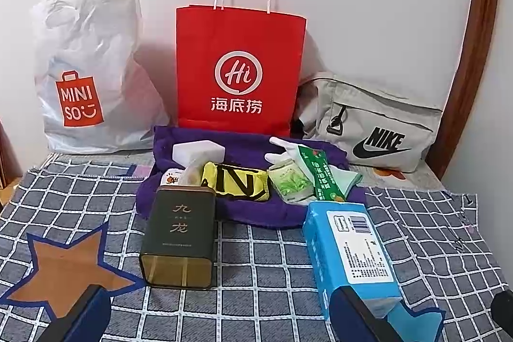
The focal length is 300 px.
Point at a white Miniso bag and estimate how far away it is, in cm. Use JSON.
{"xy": [91, 76], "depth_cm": 41.0}
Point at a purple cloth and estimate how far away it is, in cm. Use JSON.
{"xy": [258, 210], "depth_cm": 40.9}
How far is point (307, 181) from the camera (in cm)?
44.7
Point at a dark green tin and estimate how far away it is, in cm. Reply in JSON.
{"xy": [179, 241], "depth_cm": 31.5}
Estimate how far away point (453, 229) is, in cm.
45.2
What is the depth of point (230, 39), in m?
0.454
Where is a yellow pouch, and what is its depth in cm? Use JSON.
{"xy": [235, 181], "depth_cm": 46.6}
